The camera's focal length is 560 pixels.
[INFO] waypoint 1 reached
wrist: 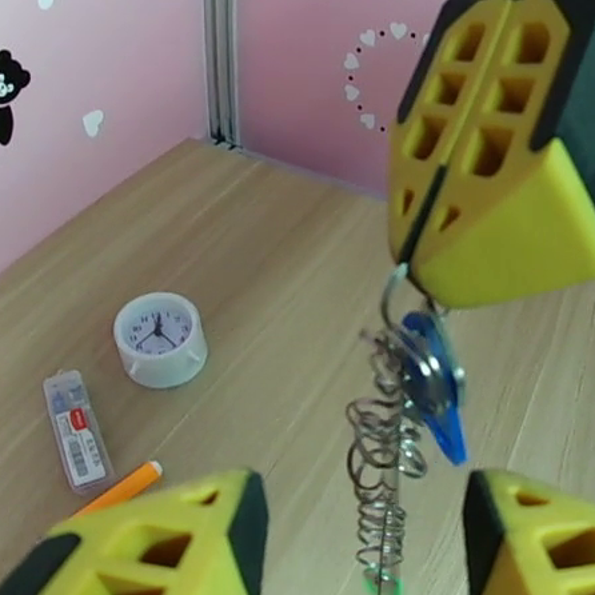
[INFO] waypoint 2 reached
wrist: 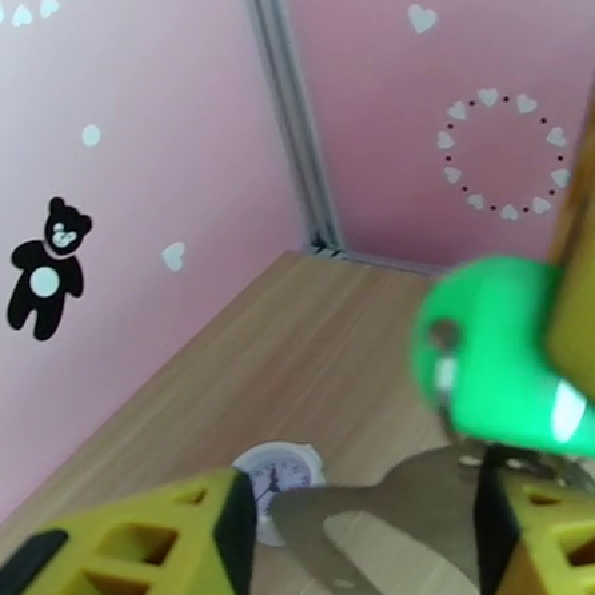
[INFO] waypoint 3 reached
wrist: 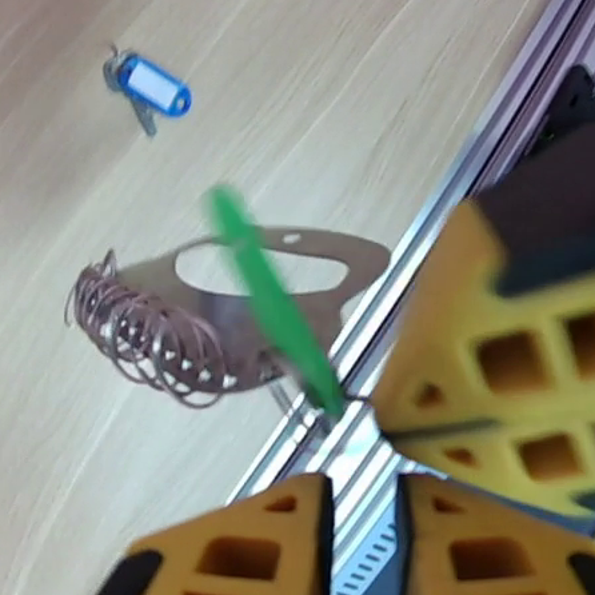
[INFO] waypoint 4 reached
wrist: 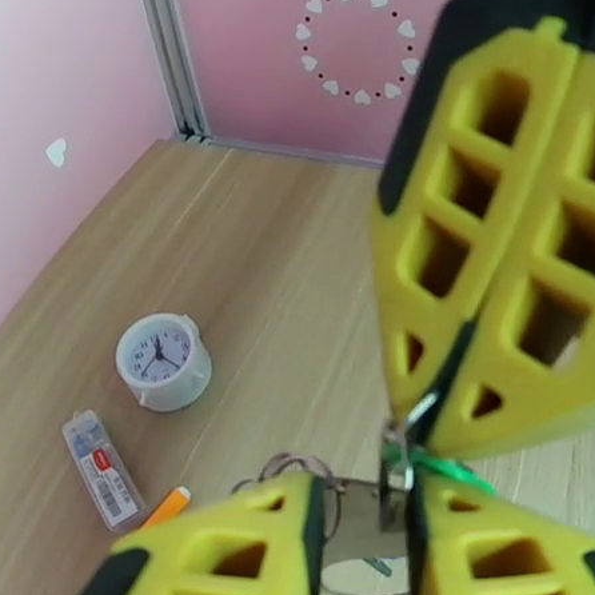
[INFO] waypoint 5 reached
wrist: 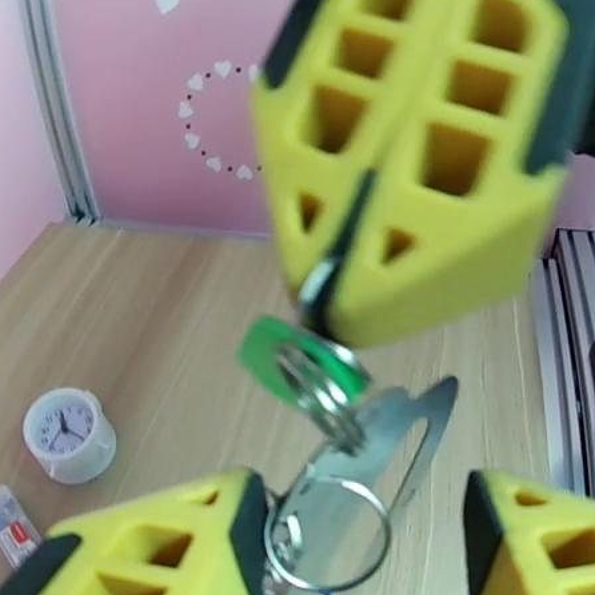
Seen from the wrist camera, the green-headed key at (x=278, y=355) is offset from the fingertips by 1.5 centimetres to the left.
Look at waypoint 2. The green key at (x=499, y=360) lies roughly 4.4 centimetres from the fingertips.
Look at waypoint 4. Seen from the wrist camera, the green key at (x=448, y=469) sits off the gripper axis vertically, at 0.7 centimetres up.
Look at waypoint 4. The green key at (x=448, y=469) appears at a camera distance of 8.6 centimetres.
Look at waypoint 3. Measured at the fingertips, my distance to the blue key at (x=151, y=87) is 27.1 centimetres.
